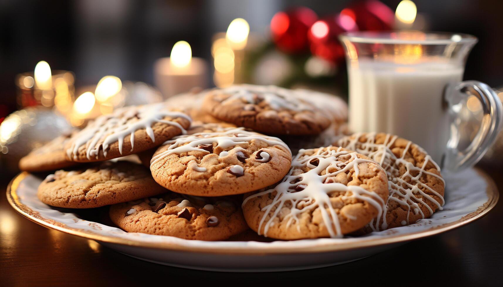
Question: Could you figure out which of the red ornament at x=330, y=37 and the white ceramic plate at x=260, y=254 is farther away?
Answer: red ornament

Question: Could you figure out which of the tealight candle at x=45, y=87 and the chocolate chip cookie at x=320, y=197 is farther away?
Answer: tealight candle

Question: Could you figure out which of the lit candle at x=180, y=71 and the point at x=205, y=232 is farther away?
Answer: lit candle at x=180, y=71

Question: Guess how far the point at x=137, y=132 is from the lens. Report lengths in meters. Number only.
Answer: 0.416

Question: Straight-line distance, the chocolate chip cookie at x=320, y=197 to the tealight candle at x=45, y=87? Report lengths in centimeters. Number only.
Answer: 31.1

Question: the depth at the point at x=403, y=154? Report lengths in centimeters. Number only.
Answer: 42.8

